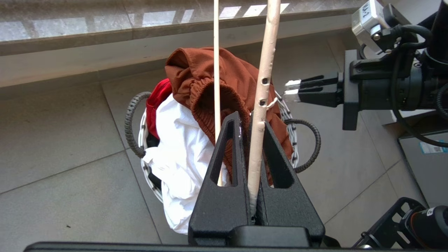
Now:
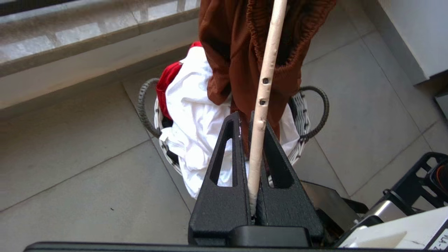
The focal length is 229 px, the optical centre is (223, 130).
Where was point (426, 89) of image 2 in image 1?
[392, 130]
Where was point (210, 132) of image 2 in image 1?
[201, 159]
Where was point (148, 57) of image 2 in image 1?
[136, 63]
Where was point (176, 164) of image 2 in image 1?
[157, 189]
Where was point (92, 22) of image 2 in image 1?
[80, 17]
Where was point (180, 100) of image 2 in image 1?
[173, 121]
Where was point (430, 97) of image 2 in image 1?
[395, 137]
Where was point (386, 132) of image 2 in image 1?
[356, 166]
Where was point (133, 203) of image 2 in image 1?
[95, 221]
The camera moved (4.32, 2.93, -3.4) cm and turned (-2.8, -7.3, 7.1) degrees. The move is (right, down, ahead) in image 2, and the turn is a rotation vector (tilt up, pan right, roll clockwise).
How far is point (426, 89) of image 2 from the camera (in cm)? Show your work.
Same point in image 1: (392, 130)
Lens distortion: too large to triangulate
Depth by eye ≈ 127.0 cm
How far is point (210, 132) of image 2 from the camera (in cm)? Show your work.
Same point in image 1: (201, 159)
Lens distortion: small
Without the rotation = (201, 159) rotated by (2.8, 7.3, -7.1) degrees = (233, 148)
Parallax in x = 233 − 210 = 23 px
Pixels from centre = 233 − 223 = 10 px
Depth = (focal length × move right − pixels from centre × move ahead) ÷ parallax = (229 × 4.32 − 10 × (-3.4)) ÷ 23 = (989.28 − (-34)) ÷ 23 = 1023.28 ÷ 23 = 44.5 cm
